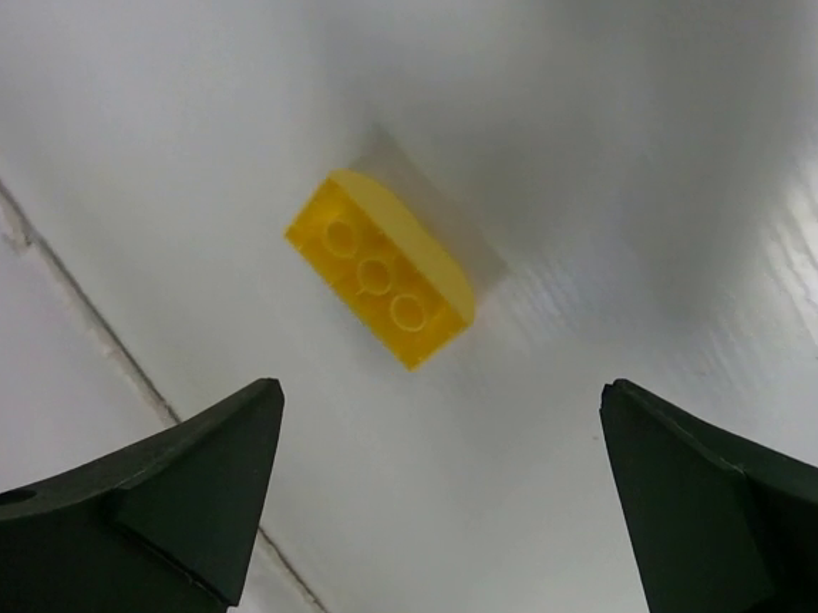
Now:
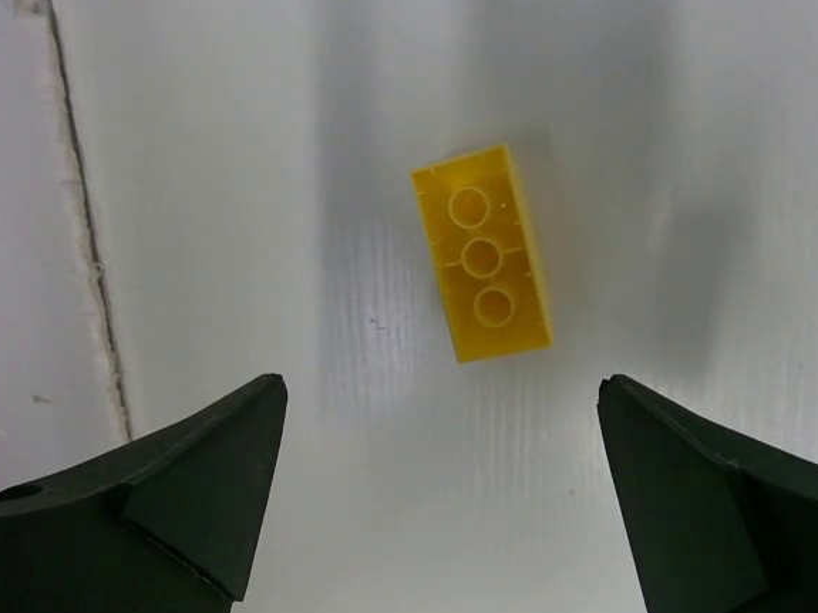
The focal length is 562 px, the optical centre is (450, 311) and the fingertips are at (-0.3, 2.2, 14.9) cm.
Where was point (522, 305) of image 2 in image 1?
[428, 300]
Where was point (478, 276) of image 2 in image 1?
[381, 292]
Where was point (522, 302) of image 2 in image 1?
[427, 297]
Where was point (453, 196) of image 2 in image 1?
[325, 235]
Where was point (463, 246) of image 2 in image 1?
[356, 273]
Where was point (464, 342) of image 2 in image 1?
[402, 352]
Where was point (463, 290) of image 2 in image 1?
[378, 311]
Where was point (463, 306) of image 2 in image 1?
[385, 324]
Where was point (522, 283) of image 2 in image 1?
[417, 281]
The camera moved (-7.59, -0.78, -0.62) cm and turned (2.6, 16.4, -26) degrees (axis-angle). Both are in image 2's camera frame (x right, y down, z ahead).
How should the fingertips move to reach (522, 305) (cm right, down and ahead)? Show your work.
In image 1: (428, 300)
Lens distortion: small
With the camera's turn undone = (428, 300) rotated by (-2.6, -16.4, 26) degrees = (268, 279)
Disparity in x = 268 - 522 = -254 px
Pixels from centre = 268 - 450 = -182 px
Depth = (focal length * move right - pixels from centre * move ahead) / disparity = (562 * (-7.59) - (-182) * (-0.62)) / (-254) = (-4265.58 - 112.84) / (-254) = -4378.42 / (-254) = 17.2 cm
Right of the camera = (x - centre x) * depth / focal length = (522 - 450) * 17.2 / 562 = 2.2 cm
Down from the camera = (y - centre y) * depth / focal length = (305 - 311) * 17.2 / 562 = -0.2 cm
From the fingertips = (right, down, depth) - fingertips = (2.2, -0.2, 17.2) - (-0.3, 2.2, 14.9) = (2.5, -2.4, 2.3) cm
Between the fingers? no
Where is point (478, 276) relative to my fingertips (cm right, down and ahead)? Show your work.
In image 1: (381, 292)
Lens distortion: small
With the camera's turn undone = (381, 292) rotated by (-2.6, -16.4, 26) degrees = (224, 248)
Disparity in x = 224 - 478 = -254 px
Pixels from centre = 224 - 450 = -226 px
Depth = (focal length * move right - pixels from centre * move ahead) / disparity = (562 * (-7.59) - (-226) * (-0.62)) / (-254) = (-4265.58 - 140.12) / (-254) = -4405.7 / (-254) = 17.3 cm
Right of the camera = (x - centre x) * depth / focal length = (478 - 450) * 17.3 / 562 = 0.9 cm
Down from the camera = (y - centre y) * depth / focal length = (276 - 311) * 17.3 / 562 = -1.1 cm
From the fingertips = (right, down, depth) - fingertips = (0.9, -1.1, 17.3) - (-0.3, 2.2, 14.9) = (1.2, -3.3, 2.4) cm
Between the fingers? no
